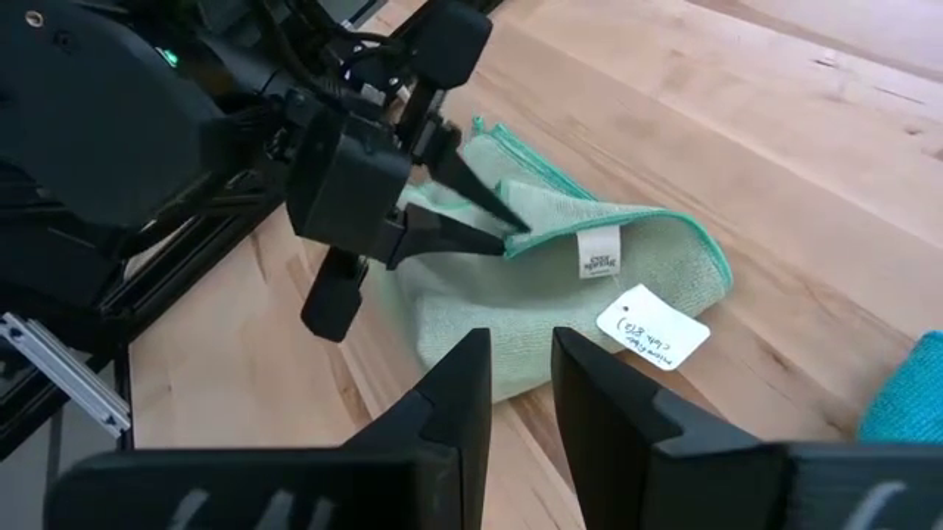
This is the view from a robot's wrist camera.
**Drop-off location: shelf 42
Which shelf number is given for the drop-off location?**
Shelf 42

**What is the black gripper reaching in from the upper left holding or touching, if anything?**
It is touching the edge of a pale green cloth with a brighter green border.

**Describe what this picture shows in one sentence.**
A black robot gripper reaches in from the left to a pale green cloth with white tags on a wooden surface, with another gripper's dark jaws in the foreground and part of a teal item at the right edge.

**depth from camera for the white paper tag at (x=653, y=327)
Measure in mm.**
approx. 269 mm

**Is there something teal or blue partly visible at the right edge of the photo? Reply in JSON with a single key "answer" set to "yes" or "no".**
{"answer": "yes"}

